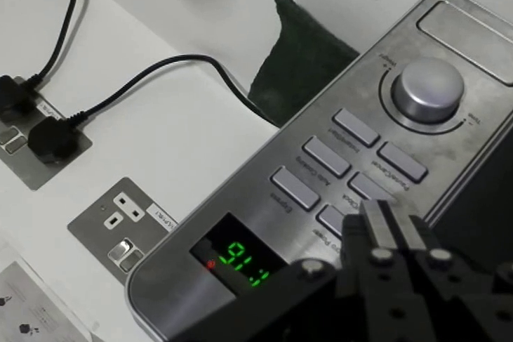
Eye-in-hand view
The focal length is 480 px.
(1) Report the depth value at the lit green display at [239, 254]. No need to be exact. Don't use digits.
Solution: eight inches
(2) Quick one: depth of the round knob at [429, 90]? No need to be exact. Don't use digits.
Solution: nine inches
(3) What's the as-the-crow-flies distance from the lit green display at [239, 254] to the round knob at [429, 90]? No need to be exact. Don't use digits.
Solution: five inches
